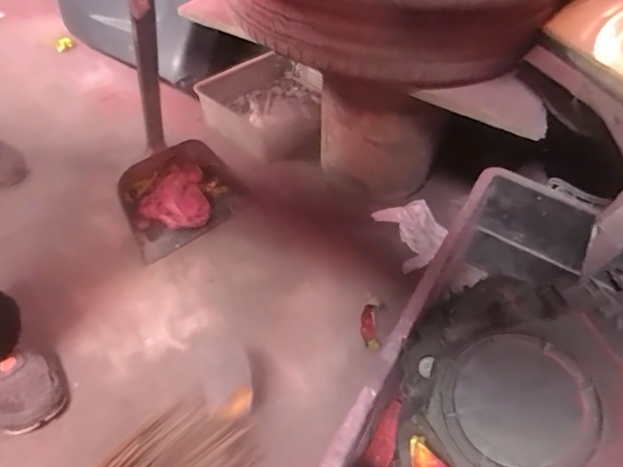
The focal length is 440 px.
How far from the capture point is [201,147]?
969mm

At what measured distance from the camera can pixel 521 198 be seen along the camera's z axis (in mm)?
729

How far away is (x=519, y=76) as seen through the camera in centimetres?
69.7

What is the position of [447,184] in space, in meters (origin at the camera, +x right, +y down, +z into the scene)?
(0.309, -0.112, 1.000)

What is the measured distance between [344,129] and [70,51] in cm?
94.3

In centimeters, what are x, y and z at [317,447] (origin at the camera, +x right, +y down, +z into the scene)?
(1.0, 31.8, 65.8)

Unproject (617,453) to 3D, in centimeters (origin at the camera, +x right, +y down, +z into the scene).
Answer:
(22.5, 16.2, 32.1)

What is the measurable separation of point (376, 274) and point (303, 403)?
0.29 meters

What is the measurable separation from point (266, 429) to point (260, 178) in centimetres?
54.7

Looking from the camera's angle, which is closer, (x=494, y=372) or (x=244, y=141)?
(x=494, y=372)

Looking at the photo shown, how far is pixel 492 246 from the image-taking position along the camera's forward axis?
823 millimetres

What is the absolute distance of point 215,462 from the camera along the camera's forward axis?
618mm

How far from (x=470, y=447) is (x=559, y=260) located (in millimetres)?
534

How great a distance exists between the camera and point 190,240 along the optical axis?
0.89 m

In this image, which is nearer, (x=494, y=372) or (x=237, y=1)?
(x=494, y=372)

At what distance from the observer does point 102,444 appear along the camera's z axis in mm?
651

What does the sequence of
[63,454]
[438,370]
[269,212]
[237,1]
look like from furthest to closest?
[269,212]
[237,1]
[63,454]
[438,370]

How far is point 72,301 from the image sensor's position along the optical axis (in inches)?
33.16

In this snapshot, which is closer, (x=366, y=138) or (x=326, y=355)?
(x=326, y=355)

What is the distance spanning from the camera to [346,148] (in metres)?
0.90

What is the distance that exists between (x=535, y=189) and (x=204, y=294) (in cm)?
60.1

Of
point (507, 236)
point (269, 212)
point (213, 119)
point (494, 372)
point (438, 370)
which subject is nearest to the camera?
point (494, 372)

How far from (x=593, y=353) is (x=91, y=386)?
27.58 inches
